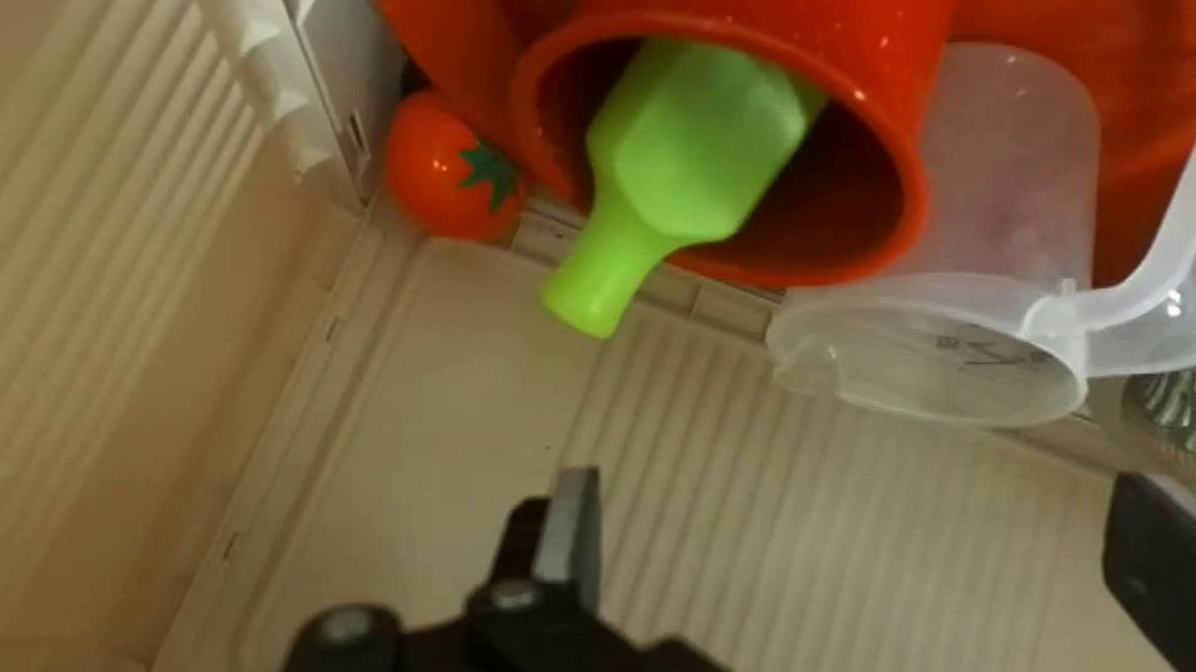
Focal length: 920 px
Reading the image from right to left, which do you come to first, the red cup at (808, 15) or the toy tomato at (454, 170)? Answer in JSON.
Answer: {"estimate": "the red cup"}
If a vertical crop line were drawn between the red cup at (808, 15) and the toy tomato at (454, 170), which side, right or left, should you keep to retain the toy tomato at (454, 170)? Answer in JSON.
Answer: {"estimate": "left"}
If a ripple spread out evenly in all directions from the camera, which object would it pass second, the toy tomato at (454, 170) or the red cup at (808, 15)? Answer in JSON.
Answer: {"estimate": "the toy tomato"}
